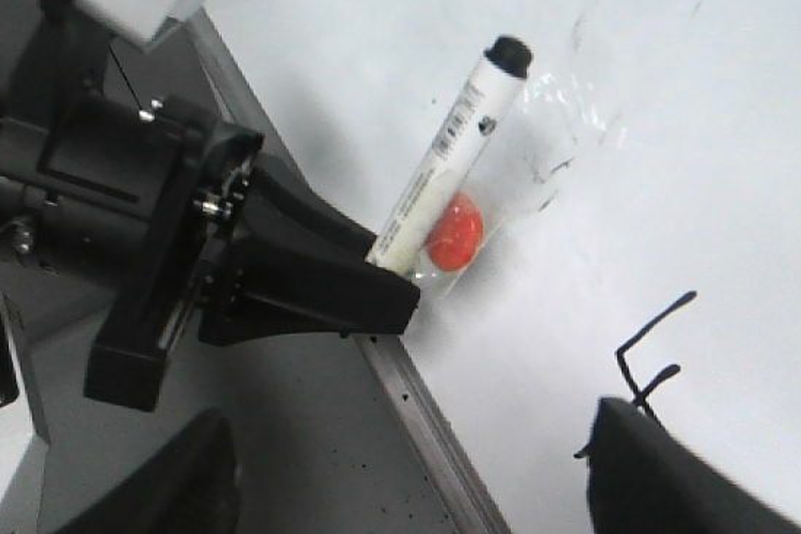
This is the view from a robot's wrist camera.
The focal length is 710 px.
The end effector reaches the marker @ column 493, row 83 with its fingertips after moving 1.0 inches right, 1.8 inches up and 5.0 inches forward.
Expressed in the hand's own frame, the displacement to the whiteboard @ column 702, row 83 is 3.8 inches right, 1.7 inches up and 5.7 inches forward.
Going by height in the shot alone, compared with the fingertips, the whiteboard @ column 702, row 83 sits higher.
